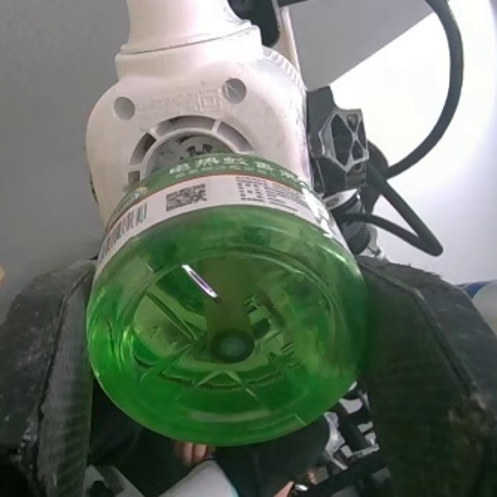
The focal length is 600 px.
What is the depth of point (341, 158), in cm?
21.3
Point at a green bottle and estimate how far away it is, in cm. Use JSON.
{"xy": [226, 316], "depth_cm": 9.0}
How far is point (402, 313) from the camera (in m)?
0.078
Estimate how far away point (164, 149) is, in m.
0.137
